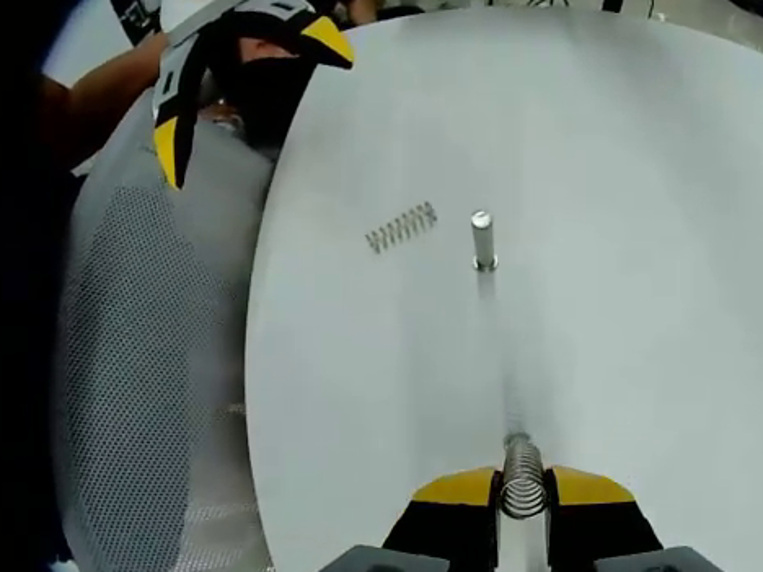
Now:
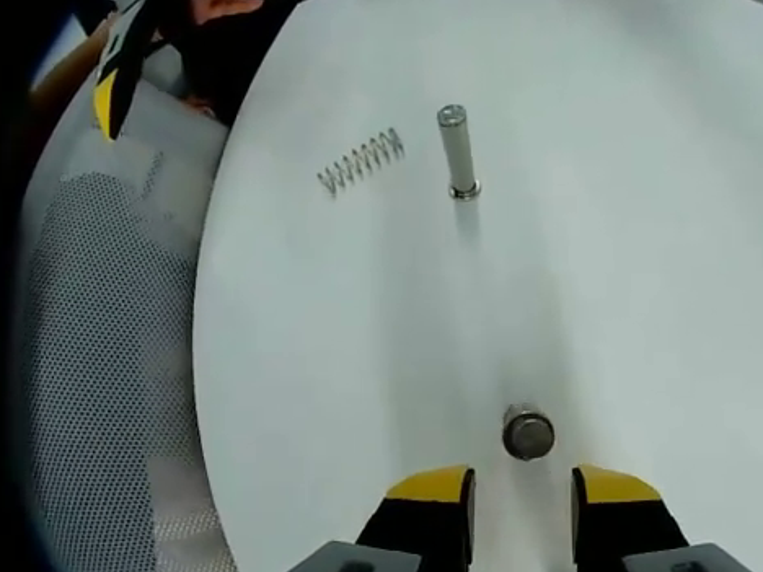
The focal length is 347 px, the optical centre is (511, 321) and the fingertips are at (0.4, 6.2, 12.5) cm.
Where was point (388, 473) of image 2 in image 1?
[410, 479]
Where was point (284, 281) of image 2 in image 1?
[333, 324]
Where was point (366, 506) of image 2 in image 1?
[392, 509]
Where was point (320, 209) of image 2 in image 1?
[362, 266]
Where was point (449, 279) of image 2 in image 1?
[470, 335]
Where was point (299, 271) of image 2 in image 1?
[347, 317]
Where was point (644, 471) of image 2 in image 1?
[617, 474]
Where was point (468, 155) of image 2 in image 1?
[491, 245]
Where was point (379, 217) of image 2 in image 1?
[416, 280]
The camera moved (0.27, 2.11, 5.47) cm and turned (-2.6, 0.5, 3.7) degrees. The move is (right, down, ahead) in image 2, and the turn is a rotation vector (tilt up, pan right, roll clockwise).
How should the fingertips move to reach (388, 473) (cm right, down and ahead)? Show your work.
In image 1: (410, 479)
Lens distortion: too large to triangulate
Depth by eye ≈ 14.0 cm
Right of the camera ≈ -5.6 cm
Down from the camera ≈ 6.9 cm
From the fingertips = (right, down, depth) − fingertips = (-5.6, 6.9, 14.0) − (0.4, 6.2, 12.5) = (-6.0, 0.7, 1.5) cm
Between the fingers? no
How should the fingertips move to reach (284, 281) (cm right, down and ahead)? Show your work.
In image 1: (333, 324)
Lens distortion: too large to triangulate
Depth by eye ≈ 16.1 cm
Right of the camera ≈ -12.5 cm
Down from the camera ≈ -2.2 cm
From the fingertips = (right, down, depth) − fingertips = (-12.5, -2.2, 16.1) − (0.4, 6.2, 12.5) = (-12.9, -8.4, 3.6) cm
Between the fingers? no
